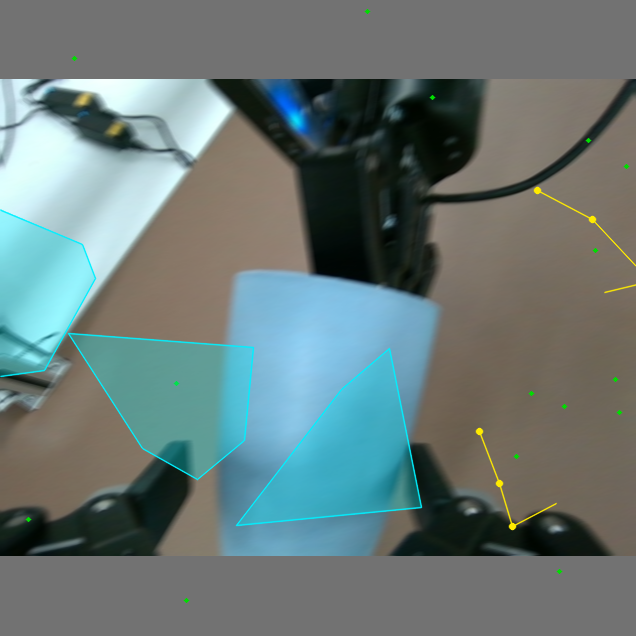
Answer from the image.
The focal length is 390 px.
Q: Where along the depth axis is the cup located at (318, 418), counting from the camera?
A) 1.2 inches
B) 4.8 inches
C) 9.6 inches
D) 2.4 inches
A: B)
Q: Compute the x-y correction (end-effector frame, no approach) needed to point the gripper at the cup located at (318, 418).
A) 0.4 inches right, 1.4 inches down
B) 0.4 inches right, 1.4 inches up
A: B)
